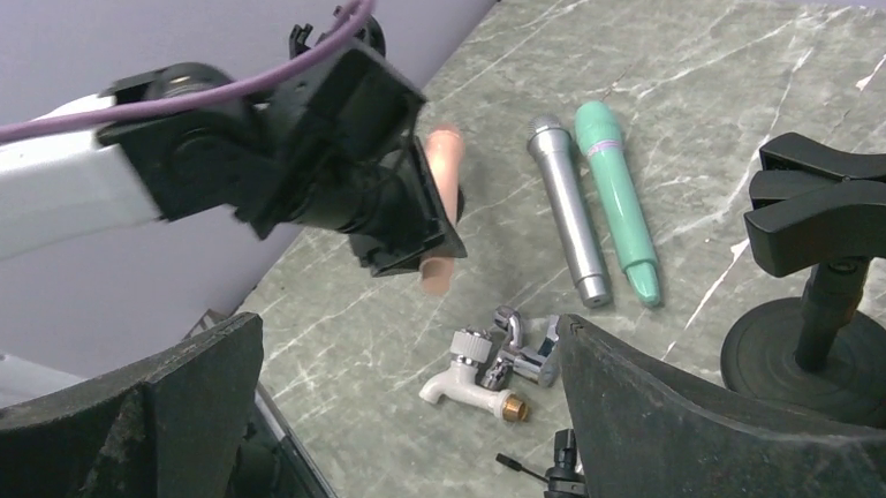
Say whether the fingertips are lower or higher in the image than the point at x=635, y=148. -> lower
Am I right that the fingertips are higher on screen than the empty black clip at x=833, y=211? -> no
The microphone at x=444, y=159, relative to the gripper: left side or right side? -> right
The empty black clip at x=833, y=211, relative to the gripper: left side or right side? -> right
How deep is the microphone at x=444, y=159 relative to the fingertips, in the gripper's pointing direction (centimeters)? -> 32.7
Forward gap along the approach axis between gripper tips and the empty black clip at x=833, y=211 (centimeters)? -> 5.8
